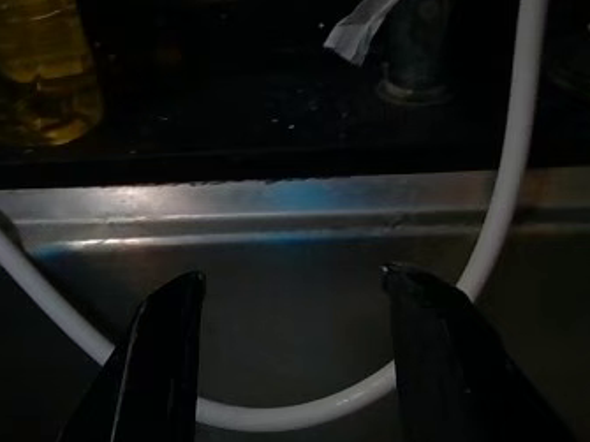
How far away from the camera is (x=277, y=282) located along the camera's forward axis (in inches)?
13.26

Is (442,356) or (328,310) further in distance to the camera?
(328,310)

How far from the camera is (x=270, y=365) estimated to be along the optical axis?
0.357 m

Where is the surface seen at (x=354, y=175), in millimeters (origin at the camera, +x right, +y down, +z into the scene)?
(27, -22, 331)

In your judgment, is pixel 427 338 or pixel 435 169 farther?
pixel 435 169

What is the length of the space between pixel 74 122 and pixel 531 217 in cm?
22.6

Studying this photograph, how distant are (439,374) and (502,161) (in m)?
0.231

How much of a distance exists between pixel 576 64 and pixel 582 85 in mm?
14

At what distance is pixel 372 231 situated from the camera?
32.5cm

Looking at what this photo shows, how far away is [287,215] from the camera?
330 millimetres

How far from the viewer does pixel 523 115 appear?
0.292 m

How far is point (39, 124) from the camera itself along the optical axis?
361 mm

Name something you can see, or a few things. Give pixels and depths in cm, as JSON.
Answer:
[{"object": "white hose", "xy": [518, 90], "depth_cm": 29.1}]

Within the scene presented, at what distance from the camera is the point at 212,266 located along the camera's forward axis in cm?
33.5

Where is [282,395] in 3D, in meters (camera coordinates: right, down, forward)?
(-0.007, 0.087, 0.364)

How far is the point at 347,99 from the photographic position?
1.179 feet

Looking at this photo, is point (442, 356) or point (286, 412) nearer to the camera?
point (442, 356)

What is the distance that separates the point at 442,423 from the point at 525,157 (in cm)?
23.3
